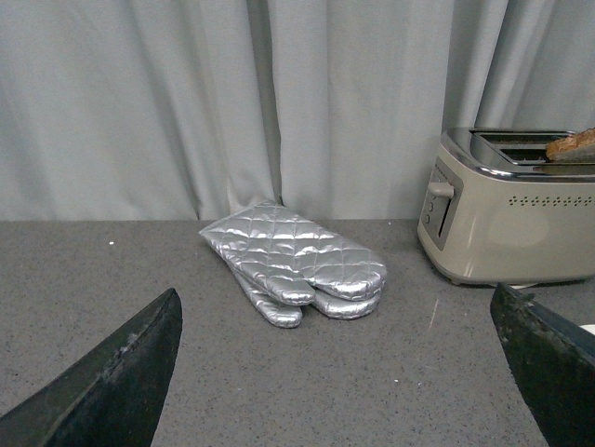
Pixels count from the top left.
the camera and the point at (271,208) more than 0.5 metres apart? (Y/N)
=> Y.
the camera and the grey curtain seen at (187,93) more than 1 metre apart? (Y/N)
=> N.
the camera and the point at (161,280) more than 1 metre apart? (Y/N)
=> N.
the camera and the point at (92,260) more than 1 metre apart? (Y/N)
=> N.
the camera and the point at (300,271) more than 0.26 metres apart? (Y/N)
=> Y.
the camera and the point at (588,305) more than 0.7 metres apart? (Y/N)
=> N.
